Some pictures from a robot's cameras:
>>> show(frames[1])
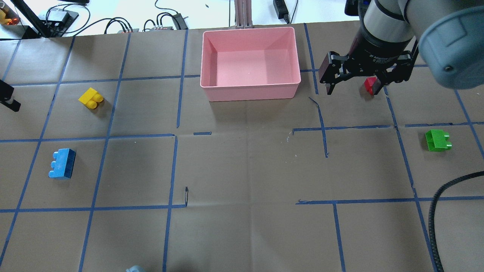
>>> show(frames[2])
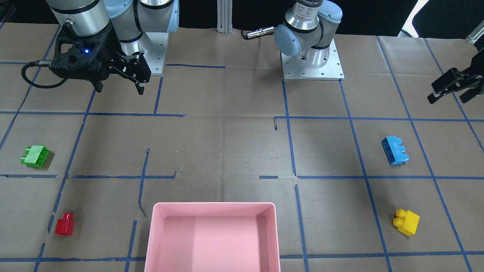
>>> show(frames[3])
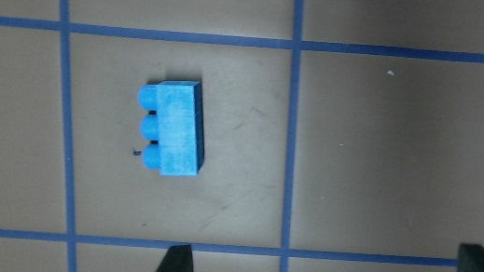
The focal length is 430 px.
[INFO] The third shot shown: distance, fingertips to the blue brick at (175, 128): 30.5 centimeters.
